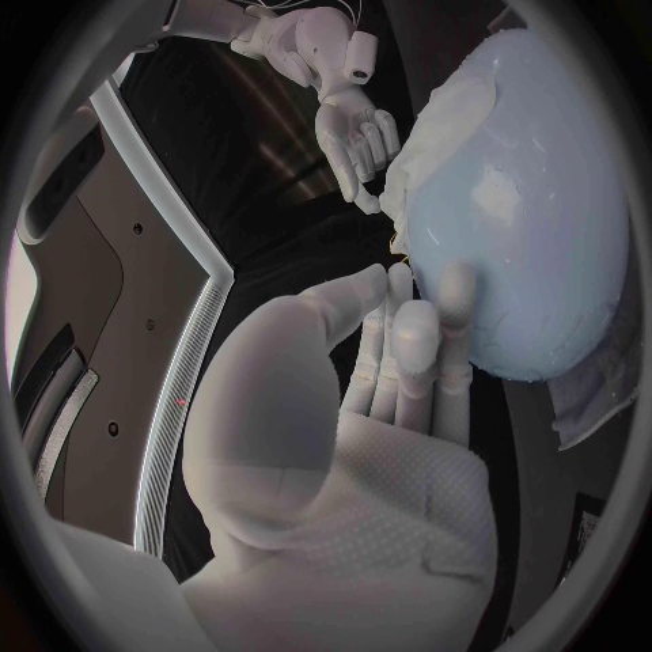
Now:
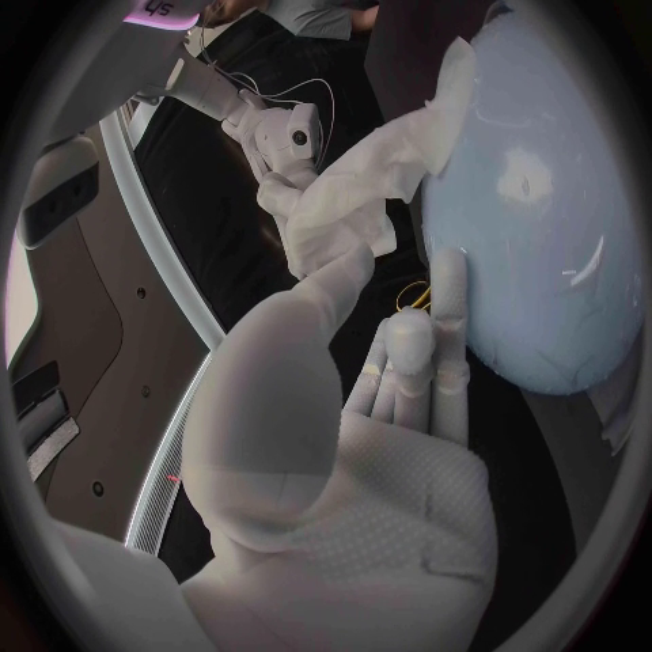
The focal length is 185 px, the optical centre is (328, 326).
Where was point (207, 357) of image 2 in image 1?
[207, 283]
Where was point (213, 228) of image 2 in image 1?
[209, 151]
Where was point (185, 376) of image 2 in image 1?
[187, 303]
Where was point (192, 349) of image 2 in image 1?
[192, 275]
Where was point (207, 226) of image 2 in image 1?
[201, 149]
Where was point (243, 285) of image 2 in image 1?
[242, 207]
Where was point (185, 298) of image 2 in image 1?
[182, 225]
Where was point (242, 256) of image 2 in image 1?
[240, 177]
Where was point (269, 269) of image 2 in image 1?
[268, 189]
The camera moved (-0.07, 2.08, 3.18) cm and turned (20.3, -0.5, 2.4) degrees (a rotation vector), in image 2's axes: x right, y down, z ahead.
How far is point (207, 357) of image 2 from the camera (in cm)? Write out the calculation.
Match in image 1: (207, 283)
Lens distortion: too large to triangulate
Estimated depth: about 127.8 cm
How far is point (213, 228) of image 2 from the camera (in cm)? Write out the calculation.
Match in image 1: (209, 151)
Lens distortion: too large to triangulate
Estimated depth: about 103.2 cm
